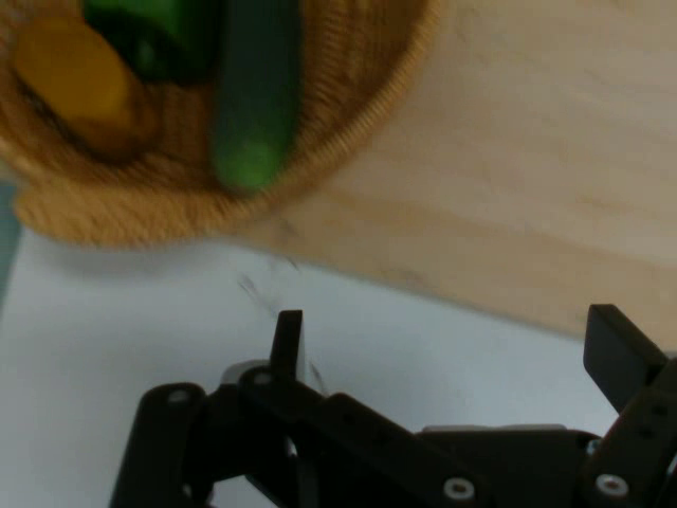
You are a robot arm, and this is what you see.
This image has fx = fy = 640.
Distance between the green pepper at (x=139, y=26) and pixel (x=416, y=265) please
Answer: 19cm.
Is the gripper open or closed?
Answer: The gripper is open, with its fingers wide apart.
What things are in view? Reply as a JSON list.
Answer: ["wicker basket", "long green vegetable", "green pepper", "yellow object", "wooden board", "white surface", "black gripper"]
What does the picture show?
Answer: A black robot gripper is over a white surface and a pale wooden board, near a woven basket holding a green pepper, a long green vegetable and a yellow item.
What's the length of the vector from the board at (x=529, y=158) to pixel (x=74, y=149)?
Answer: 25cm.
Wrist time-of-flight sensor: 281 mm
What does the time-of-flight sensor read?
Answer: 281 mm
